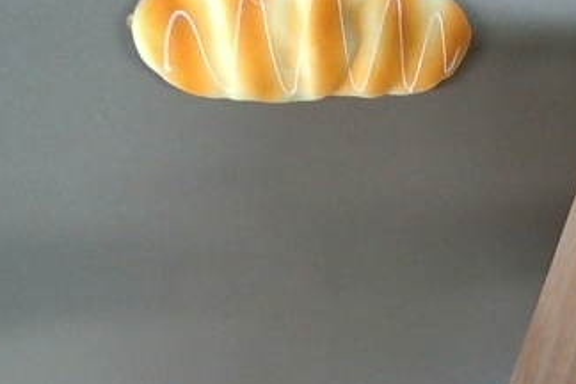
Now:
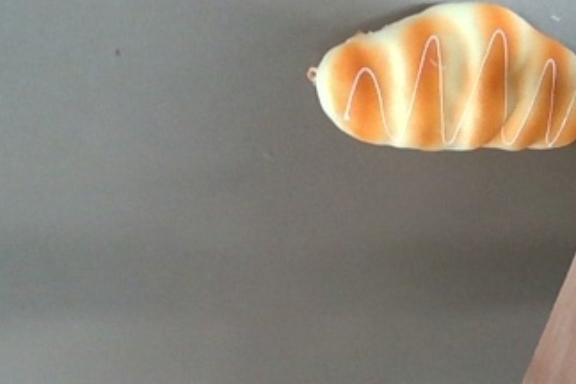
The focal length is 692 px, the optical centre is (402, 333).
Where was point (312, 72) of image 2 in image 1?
[129, 19]
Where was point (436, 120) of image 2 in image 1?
[268, 66]
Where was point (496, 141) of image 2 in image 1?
[347, 87]
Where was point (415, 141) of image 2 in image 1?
[251, 92]
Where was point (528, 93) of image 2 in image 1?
[372, 30]
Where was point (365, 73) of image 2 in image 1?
[180, 17]
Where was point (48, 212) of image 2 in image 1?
out of view
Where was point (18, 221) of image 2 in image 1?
out of view
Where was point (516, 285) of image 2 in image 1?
[402, 246]
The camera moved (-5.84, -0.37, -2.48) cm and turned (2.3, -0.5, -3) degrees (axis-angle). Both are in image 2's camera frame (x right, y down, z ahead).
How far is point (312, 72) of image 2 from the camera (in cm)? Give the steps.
Match in image 1: (129, 19)
Lens distortion: small
Without the rotation = (129, 19) rotated by (-2.3, 0.5, 3) degrees = (156, 40)
Parallax in x = 156 - 312 = -156 px
Pixels from centre = 156 - 402 = -246 px
Depth = (focal length * move right - pixels from centre * move ahead) / parallax = (692 * (-5.84) - (-246) * (-2.48)) / (-156) = (-4041.28 - 610.08) / (-156) = -4651.36 / (-156) = 29.8 cm
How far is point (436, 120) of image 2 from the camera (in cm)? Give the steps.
Match in image 1: (268, 66)
Lens distortion: small
Without the rotation = (268, 66) rotated by (-2.3, 0.5, 3) degrees = (289, 91)
Parallax in x = 289 - 436 = -147 px
Pixels from centre = 289 - 402 = -113 px
Depth = (focal length * move right - pixels from centre * move ahead) / parallax = (692 * (-5.84) - (-113) * (-2.48)) / (-147) = (-4041.28 - 280.24) / (-147) = -4321.52 / (-147) = 29.4 cm
